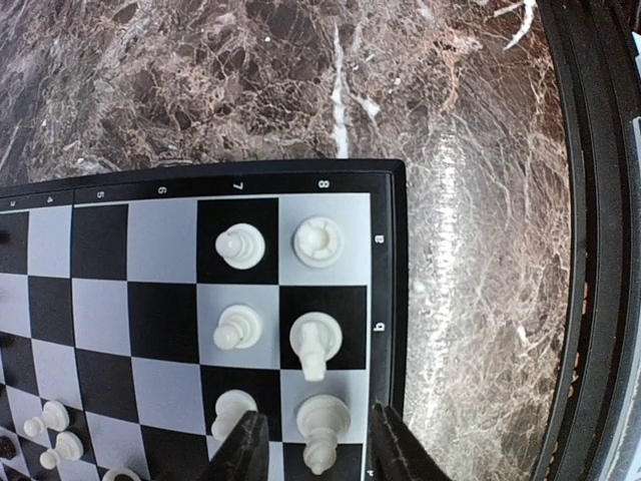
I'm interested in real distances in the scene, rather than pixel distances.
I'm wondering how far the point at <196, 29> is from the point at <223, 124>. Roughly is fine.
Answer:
~6 cm
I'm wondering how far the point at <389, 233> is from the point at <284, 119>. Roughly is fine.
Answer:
~7 cm
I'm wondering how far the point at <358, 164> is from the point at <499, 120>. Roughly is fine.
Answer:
~8 cm
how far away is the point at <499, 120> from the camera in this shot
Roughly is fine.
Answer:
~14 cm
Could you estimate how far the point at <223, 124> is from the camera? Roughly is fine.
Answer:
~14 cm
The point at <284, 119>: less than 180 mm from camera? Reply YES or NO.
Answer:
YES
